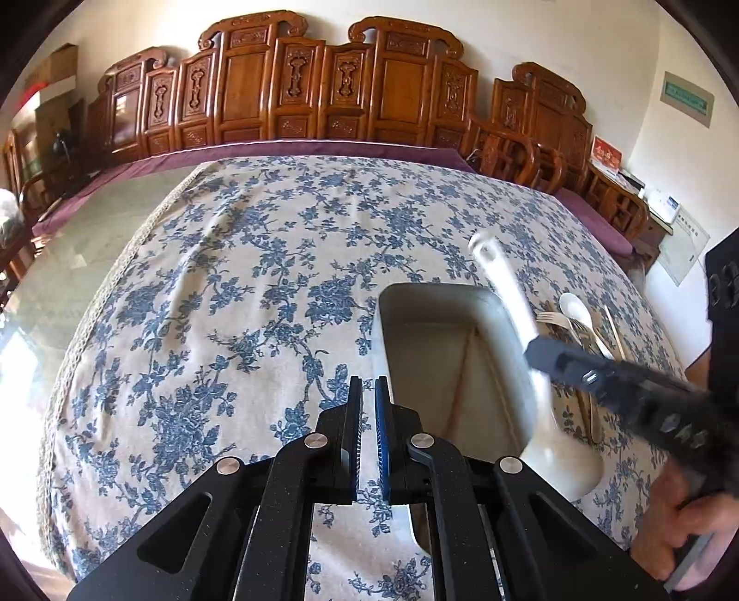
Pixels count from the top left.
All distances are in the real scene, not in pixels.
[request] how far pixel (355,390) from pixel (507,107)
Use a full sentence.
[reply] As the crow flies, pixel (355,390) to pixel (507,107) is 154.8 centimeters.
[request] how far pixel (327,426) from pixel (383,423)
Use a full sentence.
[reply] As the crow flies, pixel (327,426) to pixel (383,423) is 1.9 centimeters.
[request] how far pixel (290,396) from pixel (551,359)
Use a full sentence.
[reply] As the crow flies, pixel (290,396) to pixel (551,359) is 18.7 centimeters.
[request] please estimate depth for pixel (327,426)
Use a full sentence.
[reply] Measured from the camera, pixel (327,426) is 9.2 centimeters away.
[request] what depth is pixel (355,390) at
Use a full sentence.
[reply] The camera sees pixel (355,390) at a depth of 10.9 centimeters.
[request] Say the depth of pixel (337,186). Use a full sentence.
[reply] The camera sees pixel (337,186) at a depth of 47.2 centimeters.
